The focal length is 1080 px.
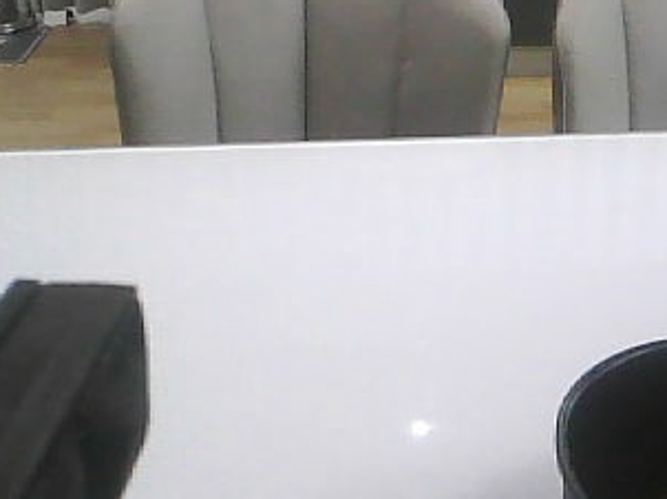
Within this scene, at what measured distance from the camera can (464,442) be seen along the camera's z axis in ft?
1.870

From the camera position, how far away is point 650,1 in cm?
138.7

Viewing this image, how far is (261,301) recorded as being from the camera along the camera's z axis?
0.711m

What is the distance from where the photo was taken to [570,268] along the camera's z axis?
743mm

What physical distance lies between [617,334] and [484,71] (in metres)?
0.725

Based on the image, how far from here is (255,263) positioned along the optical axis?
75.7cm

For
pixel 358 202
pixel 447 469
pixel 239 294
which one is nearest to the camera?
pixel 447 469

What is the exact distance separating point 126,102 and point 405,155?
1.700 ft

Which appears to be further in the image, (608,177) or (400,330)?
(608,177)

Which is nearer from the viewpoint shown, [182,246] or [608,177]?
[182,246]

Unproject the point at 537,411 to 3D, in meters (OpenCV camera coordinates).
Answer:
(0.110, 0.088, 0.592)

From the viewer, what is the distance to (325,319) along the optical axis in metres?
0.689

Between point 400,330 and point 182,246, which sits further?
point 182,246

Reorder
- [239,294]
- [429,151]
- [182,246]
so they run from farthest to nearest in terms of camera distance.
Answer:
1. [429,151]
2. [182,246]
3. [239,294]

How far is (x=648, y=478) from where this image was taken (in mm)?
502

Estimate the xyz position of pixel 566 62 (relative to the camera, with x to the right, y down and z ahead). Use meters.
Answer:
(0.289, -0.231, 1.317)

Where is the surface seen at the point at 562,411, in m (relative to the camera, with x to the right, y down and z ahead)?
(0.091, 0.065, 0.436)

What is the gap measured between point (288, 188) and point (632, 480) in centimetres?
43.7

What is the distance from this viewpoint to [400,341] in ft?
2.175

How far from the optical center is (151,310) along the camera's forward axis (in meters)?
0.705

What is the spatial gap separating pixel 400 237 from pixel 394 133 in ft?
2.174

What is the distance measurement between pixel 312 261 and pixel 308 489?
0.787ft

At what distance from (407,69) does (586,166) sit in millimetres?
530
